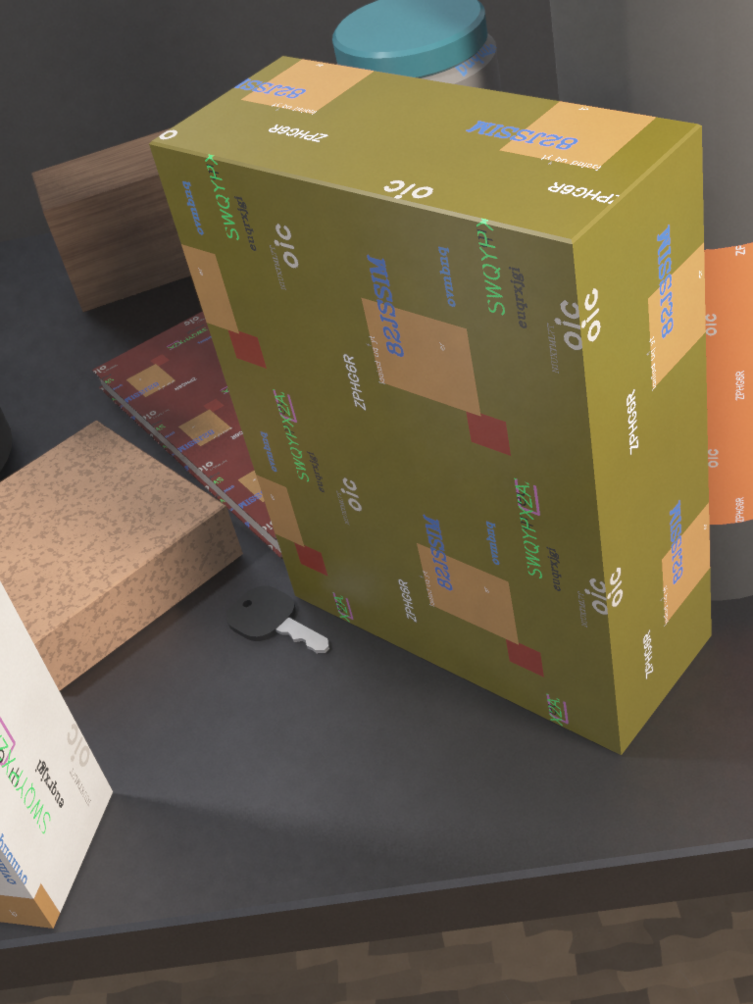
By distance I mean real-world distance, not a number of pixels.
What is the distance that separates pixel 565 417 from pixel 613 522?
1.72 inches

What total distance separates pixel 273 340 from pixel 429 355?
70mm

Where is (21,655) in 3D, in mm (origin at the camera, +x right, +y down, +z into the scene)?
(-114, 49, 415)

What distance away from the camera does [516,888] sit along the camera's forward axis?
0.425 meters

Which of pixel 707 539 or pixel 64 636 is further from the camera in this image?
pixel 64 636

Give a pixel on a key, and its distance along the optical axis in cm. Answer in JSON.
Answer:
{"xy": [271, 619], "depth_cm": 52.4}

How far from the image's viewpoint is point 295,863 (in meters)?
0.439

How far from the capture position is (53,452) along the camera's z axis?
1.940 ft

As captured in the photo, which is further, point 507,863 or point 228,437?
point 228,437

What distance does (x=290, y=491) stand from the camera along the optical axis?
0.482 meters

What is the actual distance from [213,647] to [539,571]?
0.550 ft

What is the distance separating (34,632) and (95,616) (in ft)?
0.082

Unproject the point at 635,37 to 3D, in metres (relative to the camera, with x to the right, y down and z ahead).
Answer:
(0.071, -0.128, 0.355)

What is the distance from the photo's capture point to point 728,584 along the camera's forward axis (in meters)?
0.486

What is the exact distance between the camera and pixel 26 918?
1.430 ft

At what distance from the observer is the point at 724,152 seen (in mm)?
370

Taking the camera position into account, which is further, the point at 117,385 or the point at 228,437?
the point at 117,385

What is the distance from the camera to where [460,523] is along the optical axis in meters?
0.421
